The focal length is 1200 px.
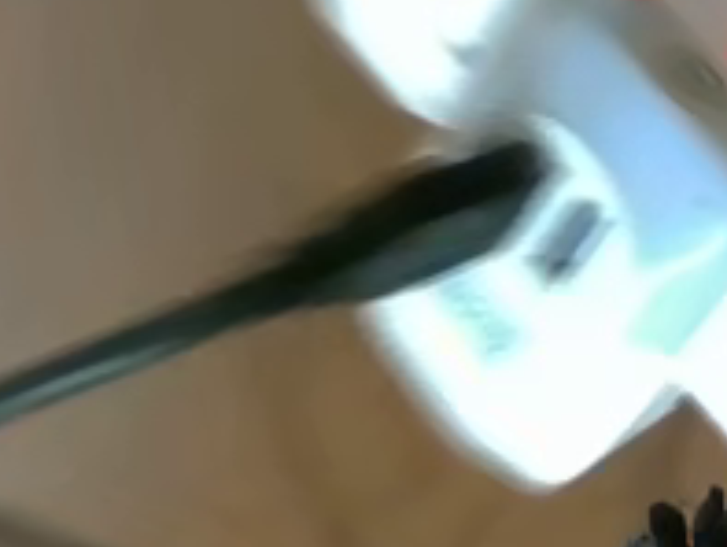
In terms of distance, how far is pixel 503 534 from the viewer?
0.268m

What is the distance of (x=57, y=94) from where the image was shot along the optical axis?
35.3 cm

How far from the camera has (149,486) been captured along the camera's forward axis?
1.225 ft

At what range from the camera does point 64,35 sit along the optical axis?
13.48 inches

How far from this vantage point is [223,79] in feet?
0.977

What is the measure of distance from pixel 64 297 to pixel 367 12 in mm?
195

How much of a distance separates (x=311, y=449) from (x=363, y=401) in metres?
0.027

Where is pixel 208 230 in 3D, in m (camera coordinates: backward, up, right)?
(-0.318, 0.011, -0.036)

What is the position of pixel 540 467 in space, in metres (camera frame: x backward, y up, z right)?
(-0.174, -0.028, 0.026)

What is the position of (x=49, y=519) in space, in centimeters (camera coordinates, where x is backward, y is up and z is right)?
(-42.6, -7.8, -9.6)

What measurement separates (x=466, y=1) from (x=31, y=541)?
30.3cm

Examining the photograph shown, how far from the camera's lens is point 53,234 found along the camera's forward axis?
37.5 centimetres

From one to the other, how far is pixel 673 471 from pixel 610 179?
0.100 meters

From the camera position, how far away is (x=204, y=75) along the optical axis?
0.992 ft

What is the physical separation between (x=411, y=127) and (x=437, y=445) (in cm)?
7.3

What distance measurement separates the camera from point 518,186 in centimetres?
15.1

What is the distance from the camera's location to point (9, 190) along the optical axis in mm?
387
